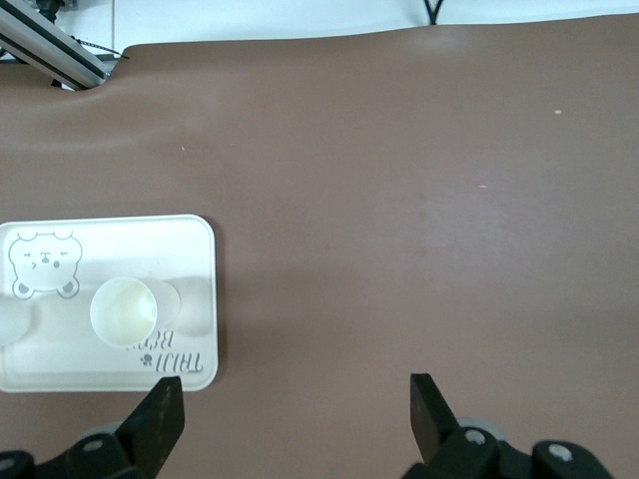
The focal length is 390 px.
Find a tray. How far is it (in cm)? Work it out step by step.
Location: (61, 354)
Edges: (107, 219), (108, 391)
Apparent size = sqrt((108 - 107)^2 + (391 - 219)^2) = 172 px
Physical size: about 22.3 cm
Depth = focal length * physical size / apparent size = 390 * 22.3 / 172 = 50.6 cm
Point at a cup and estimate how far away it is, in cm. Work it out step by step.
Location: (130, 306)
Edges: (95, 332), (164, 282)
Apparent size = sqrt((164 - 95)^2 + (332 - 282)^2) = 85 px
Physical size: about 9.9 cm
Depth = focal length * physical size / apparent size = 390 * 9.9 / 85 = 45.4 cm
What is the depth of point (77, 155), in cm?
51.2
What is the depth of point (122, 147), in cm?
50.8
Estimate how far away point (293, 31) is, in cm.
49.8
